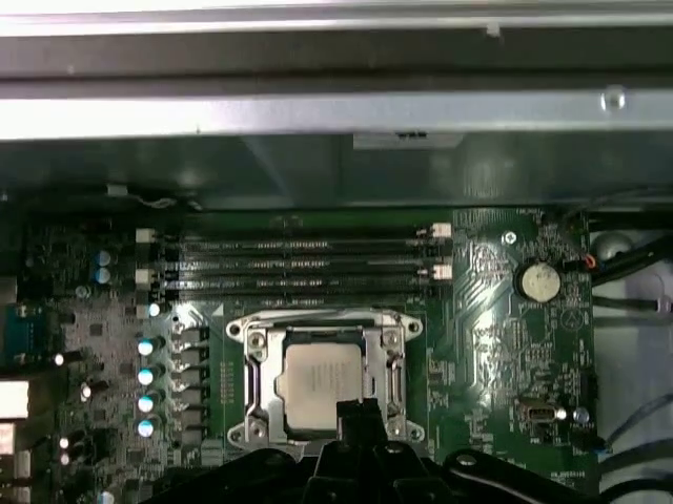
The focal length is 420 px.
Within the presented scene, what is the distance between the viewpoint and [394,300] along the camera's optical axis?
0.219m

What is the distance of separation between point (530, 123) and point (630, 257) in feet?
0.671

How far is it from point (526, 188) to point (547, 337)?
0.087m

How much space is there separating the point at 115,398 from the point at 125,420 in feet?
0.042

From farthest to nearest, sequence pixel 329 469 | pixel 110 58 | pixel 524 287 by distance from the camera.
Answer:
pixel 524 287
pixel 329 469
pixel 110 58

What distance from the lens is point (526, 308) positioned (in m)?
0.220

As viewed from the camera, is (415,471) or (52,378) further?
(52,378)

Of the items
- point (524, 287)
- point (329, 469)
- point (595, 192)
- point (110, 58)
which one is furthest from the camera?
point (524, 287)

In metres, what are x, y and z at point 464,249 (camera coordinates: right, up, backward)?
(0.069, 0.004, -0.221)

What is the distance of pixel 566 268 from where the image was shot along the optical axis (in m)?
0.220

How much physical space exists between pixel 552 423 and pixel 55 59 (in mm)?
251

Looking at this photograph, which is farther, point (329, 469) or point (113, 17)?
point (329, 469)

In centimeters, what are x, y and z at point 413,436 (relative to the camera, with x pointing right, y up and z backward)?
(4.2, -9.5, -21.8)

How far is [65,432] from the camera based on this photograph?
0.218m

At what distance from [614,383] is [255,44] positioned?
0.843 ft

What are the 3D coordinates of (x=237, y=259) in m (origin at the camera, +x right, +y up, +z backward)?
(-0.051, -0.002, -0.220)

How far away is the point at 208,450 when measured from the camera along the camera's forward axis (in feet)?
0.714

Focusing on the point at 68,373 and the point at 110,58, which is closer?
the point at 110,58

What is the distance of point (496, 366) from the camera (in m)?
0.219

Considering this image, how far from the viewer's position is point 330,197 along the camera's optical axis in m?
0.197

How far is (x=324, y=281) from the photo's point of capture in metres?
0.220

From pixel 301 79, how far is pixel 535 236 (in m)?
0.188

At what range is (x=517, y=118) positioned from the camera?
7.3 cm
